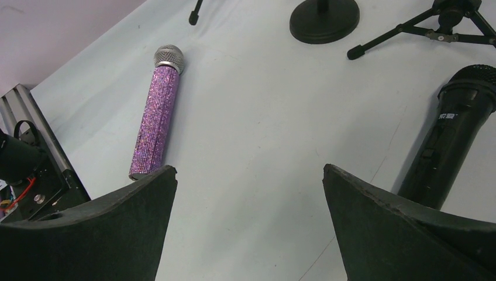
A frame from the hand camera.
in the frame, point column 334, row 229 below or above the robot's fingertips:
below
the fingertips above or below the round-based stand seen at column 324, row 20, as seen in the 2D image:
below
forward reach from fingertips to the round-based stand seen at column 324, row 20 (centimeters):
31.5
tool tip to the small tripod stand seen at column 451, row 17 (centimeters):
29.9
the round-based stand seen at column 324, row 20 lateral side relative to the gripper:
right
